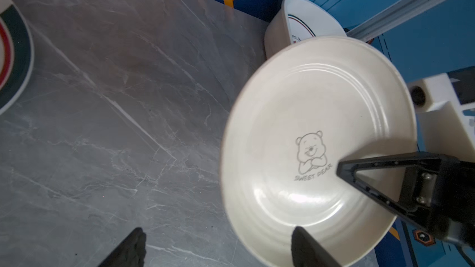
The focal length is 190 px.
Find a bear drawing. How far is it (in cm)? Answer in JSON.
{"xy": [312, 148], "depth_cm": 18.7}
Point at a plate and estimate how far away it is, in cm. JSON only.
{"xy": [323, 108], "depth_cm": 18.3}
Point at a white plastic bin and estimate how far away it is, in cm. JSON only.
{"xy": [300, 21], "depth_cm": 51.4}
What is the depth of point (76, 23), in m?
0.262
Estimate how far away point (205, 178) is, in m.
0.319
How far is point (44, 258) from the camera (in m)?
0.199
